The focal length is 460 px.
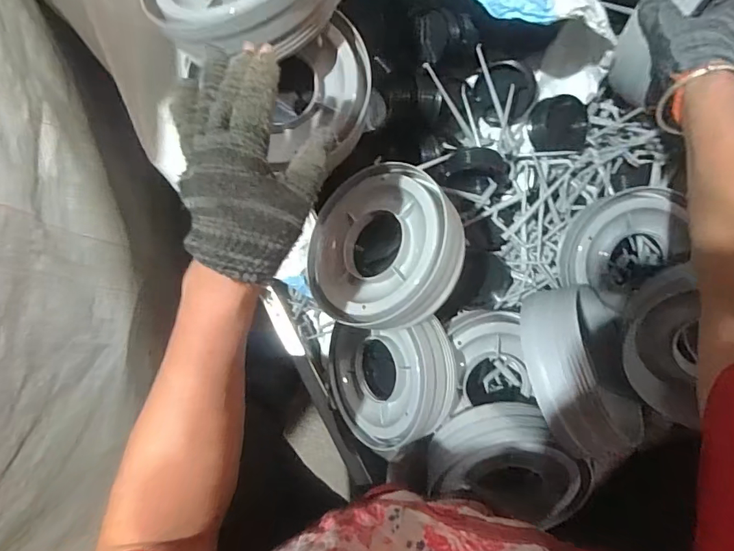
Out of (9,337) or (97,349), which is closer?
(9,337)

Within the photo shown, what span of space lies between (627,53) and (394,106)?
24.6cm

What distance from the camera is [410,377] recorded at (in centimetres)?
45.6

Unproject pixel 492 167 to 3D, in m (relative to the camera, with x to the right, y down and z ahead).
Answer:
(0.141, -0.121, 0.516)

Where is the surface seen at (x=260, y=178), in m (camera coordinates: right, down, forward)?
(-0.065, -0.060, 0.282)

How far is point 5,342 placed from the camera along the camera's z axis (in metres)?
0.428

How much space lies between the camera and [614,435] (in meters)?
0.381

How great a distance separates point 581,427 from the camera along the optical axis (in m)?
0.388

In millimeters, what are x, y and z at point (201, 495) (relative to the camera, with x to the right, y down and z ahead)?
(-112, 148, 311)

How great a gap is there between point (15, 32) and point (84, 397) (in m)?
0.385

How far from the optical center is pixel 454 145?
575mm

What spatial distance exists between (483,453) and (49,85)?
1.891 feet

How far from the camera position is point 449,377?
0.459 m

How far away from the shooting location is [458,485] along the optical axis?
475 mm

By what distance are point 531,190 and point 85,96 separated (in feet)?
1.721

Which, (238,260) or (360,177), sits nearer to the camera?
(238,260)

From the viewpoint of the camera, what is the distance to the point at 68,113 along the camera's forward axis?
49.3cm

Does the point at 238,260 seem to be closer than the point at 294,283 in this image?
Yes

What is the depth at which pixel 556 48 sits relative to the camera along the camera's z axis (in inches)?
21.39

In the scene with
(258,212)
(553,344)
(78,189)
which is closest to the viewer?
(258,212)

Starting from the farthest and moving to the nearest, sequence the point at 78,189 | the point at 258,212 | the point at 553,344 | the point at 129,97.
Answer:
the point at 78,189 > the point at 129,97 > the point at 553,344 > the point at 258,212

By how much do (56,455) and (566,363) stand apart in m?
0.554

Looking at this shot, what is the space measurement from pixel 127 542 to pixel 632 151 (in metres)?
0.616
